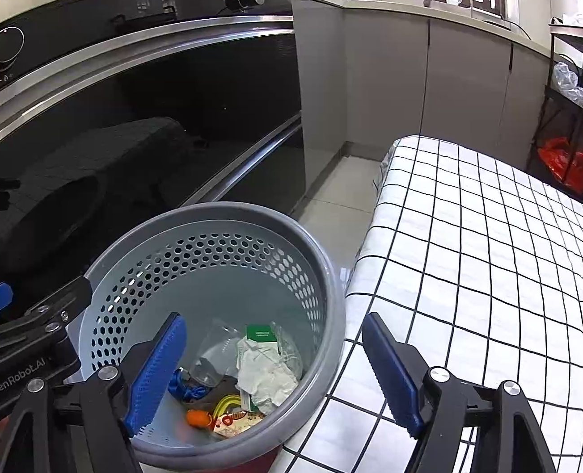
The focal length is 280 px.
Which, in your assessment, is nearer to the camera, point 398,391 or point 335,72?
point 398,391

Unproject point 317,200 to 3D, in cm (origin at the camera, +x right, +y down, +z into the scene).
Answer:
(10.3, -14.0, 107.5)

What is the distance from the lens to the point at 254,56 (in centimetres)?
49.4

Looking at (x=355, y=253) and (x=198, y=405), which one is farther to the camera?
(x=355, y=253)

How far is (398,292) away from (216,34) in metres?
0.496

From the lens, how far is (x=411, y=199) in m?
0.333

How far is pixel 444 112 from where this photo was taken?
0.965 metres

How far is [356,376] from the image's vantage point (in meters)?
0.178

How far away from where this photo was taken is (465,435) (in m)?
0.130

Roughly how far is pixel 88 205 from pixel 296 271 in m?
0.277

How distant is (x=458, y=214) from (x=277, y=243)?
233mm

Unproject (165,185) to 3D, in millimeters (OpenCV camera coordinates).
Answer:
(-199, -84, 400)

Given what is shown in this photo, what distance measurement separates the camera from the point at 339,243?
2.963 feet

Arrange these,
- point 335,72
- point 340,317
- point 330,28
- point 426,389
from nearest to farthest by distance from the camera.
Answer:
point 426,389
point 340,317
point 330,28
point 335,72

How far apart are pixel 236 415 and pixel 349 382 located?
0.245 metres

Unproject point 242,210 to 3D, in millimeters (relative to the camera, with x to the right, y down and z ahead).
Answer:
(-52, -28, 294)

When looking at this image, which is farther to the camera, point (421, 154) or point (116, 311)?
point (421, 154)

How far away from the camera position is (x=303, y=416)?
14.6cm

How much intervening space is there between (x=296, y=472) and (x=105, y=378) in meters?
0.142

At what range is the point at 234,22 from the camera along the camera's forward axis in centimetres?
40.3

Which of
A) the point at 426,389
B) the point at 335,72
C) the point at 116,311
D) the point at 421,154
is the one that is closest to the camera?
the point at 426,389

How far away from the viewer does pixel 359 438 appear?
0.470 feet

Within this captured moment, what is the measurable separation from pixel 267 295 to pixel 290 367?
10.8 centimetres
